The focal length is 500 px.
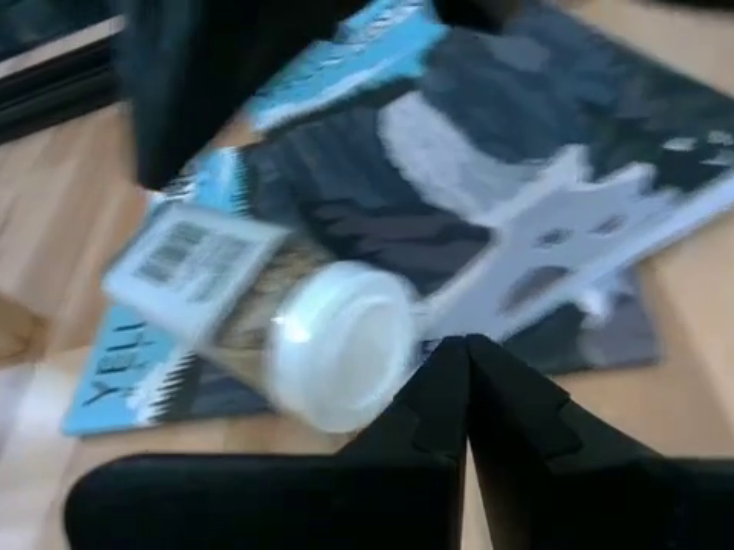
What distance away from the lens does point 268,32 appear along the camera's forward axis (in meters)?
0.156

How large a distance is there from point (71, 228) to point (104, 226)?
2.8 centimetres

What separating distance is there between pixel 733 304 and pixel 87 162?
1.217ft

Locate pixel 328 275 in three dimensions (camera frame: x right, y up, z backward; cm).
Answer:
(-1.0, 0.0, -12.6)

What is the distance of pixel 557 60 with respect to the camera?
20.1cm

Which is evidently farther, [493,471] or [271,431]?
[271,431]

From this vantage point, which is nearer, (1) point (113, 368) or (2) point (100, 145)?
(1) point (113, 368)

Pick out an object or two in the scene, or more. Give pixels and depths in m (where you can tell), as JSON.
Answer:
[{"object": "blue-and-black pouch", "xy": [558, 138], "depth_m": 0.179}, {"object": "white cap", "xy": [404, 355]}]

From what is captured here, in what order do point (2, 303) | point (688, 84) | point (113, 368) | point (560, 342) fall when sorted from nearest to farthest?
point (560, 342) < point (688, 84) < point (113, 368) < point (2, 303)

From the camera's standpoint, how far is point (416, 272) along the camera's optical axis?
172 mm

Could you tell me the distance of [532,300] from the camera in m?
0.150

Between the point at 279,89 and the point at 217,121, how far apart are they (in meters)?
0.116

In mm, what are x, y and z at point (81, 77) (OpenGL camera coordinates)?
(-215, 150, -394)

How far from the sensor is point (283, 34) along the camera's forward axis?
158 millimetres

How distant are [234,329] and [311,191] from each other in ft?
0.316

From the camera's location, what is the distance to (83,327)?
0.243m

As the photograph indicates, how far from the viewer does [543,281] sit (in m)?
0.151

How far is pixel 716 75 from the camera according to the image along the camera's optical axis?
0.619ft
